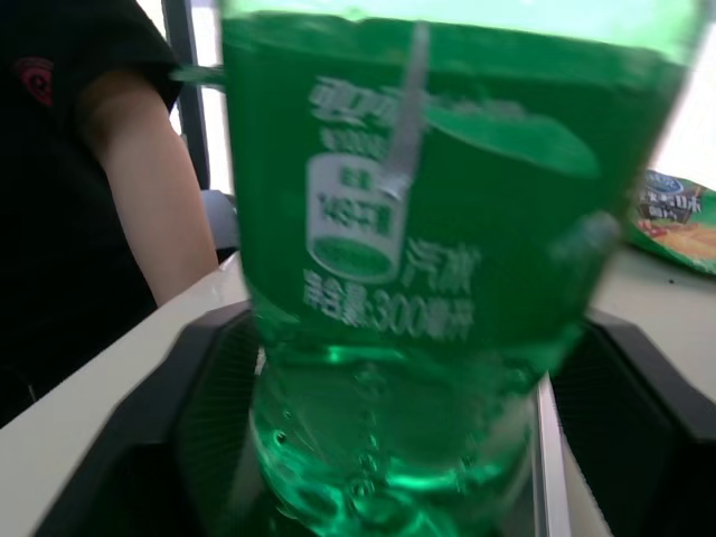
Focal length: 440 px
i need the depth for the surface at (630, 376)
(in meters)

I'd say 0.068 meters.

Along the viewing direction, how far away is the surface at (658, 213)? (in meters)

About 0.410 meters from the camera.

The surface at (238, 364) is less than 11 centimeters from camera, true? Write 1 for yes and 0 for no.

1

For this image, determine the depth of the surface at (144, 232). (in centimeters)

Close to 34.1 centimeters.

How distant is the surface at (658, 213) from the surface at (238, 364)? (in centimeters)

Close to 45.4 centimeters.

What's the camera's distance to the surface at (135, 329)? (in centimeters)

I'd say 23.9 centimeters.

